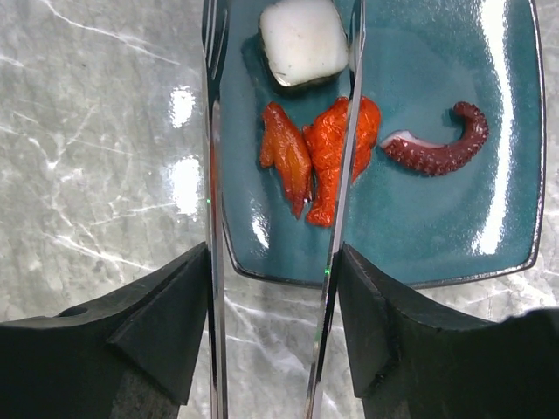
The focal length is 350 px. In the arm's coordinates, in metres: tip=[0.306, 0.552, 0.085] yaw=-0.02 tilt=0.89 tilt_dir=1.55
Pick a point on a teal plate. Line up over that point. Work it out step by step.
Teal plate: pixel (437, 227)
Spot straight below the gripper: (277, 242)
Gap right in the picture ≈ 0.092 m
Gap up in the picture ≈ 0.009 m
Picture right, in the arm's axes = (cos(yaw), sin(yaw)) = (cos(-0.02), sin(-0.02)) = (1.000, -0.020)
Picture up, in the arm's axes = (-sin(yaw), cos(yaw)) = (0.020, 1.000)
Move = gap right · picture right + gap up · picture up = 0.092 · (1.000, -0.020) + 0.009 · (0.020, 1.000) = (0.092, 0.007) m
New position = tip + move = (0.306, 0.552) + (0.092, 0.007) = (0.398, 0.559) m
Distance to move = √(0.092² + 0.007²) = 0.092 m
Lined up before moving (within 0.02 m)? 0.092 ≥ 0.02, so no
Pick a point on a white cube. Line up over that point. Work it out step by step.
White cube: pixel (303, 41)
Spot straight below the gripper: (277, 242)
Gap right in the picture ≈ 0.014 m
Gap up in the picture ≈ 0.103 m
Picture right, in the arm's axes = (cos(yaw), sin(yaw)) = (cos(-0.02), sin(-0.02)) = (1.000, -0.020)
Picture up, in the arm's axes = (-sin(yaw), cos(yaw)) = (0.020, 1.000)
Move = gap right · picture right + gap up · picture up = 0.014 · (1.000, -0.020) + 0.103 · (0.020, 1.000) = (0.016, 0.103) m
New position = tip + move = (0.306, 0.552) + (0.016, 0.103) = (0.322, 0.655) m
Distance to move = √(0.016² + 0.103²) = 0.104 m
Lined up before moving (within 0.02 m)? 0.104 ≥ 0.02, so no
